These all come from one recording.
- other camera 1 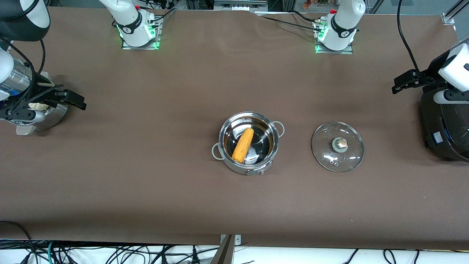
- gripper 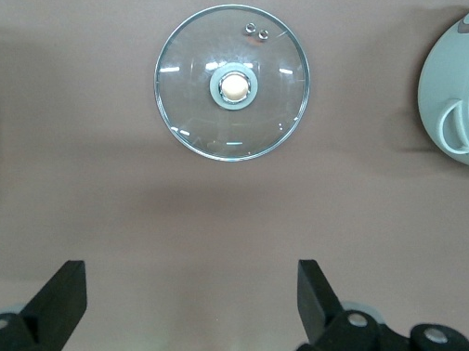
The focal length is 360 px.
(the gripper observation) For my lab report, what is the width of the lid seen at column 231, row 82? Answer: My estimate is 23.8cm.
